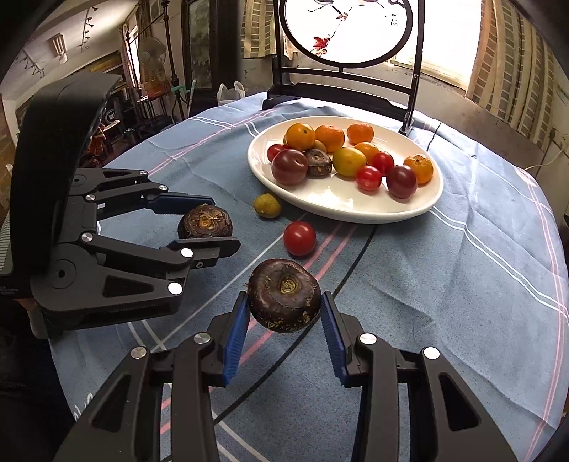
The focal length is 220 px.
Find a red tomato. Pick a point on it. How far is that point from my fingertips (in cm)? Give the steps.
Where the fingertips would meet: pixel (287, 302), depth: about 12.9 cm
Red tomato: pixel (299, 238), depth: about 17.9 cm
Ahead = object depth - fingertip depth = 17.9 - 12.9 = 5.0 cm
Right of the fingertips: about 1.0 cm
Down from the fingertips: about -4.0 cm
Straight-line distance = sqrt(ahead^2 + right^2 + down^2) = sqrt(5.0^2 + 1.0^2 + (-4.0)^2) = 6.5 cm
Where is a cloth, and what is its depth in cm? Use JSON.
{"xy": [469, 278], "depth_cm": 16.2}
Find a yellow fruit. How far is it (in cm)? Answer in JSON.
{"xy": [348, 161], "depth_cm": 23.4}
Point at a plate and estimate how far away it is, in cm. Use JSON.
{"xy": [334, 198], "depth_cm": 23.1}
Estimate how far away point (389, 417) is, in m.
0.040
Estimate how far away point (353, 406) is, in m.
0.108
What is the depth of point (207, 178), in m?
0.269
